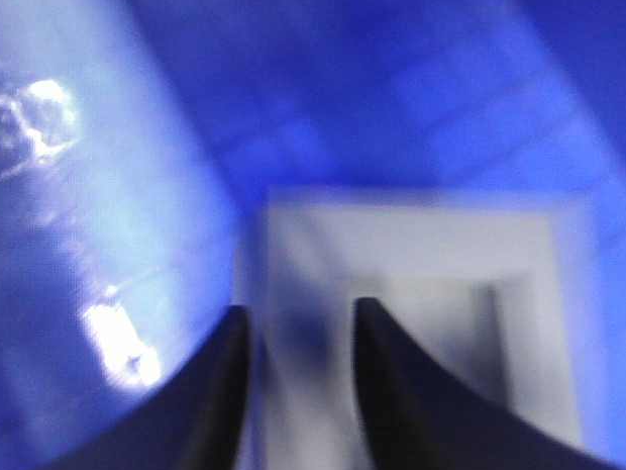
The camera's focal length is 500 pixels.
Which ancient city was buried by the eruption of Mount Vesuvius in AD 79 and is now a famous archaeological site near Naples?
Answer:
Pompeii
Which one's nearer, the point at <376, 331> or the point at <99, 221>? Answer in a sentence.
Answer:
Between the point at <376, 331> and the point at <99, 221>, the one more in the foreground is the point at <376, 331>.
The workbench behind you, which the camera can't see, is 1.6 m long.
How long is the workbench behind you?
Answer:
The workbench behind you is 1.6 m long.
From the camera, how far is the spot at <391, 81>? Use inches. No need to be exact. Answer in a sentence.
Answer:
The camera sees the spot at <391, 81> at a depth of 10 in.
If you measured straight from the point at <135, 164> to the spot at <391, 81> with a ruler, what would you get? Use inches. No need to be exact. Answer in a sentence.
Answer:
The distance separating the point at <135, 164> and the spot at <391, 81> is roughly 5 in.
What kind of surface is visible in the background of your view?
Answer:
A blue surface with grid lines
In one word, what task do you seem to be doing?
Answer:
Grasping
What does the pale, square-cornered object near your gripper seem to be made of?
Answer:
It seems to be made of plastic, though the photo is blurry.
